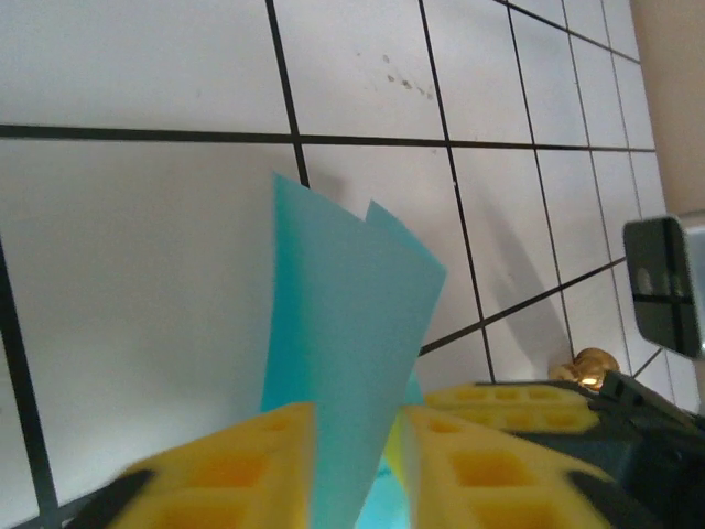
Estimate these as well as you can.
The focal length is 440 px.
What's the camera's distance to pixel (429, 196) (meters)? It's 0.222 meters away.
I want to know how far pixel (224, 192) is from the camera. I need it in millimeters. Roughly 150 millimeters from the viewpoint.
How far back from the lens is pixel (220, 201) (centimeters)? Its depth is about 14.9 centimeters.
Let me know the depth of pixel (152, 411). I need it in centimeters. Looks like 12.8 centimeters.
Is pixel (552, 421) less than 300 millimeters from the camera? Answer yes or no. yes
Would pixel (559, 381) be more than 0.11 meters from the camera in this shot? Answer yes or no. yes
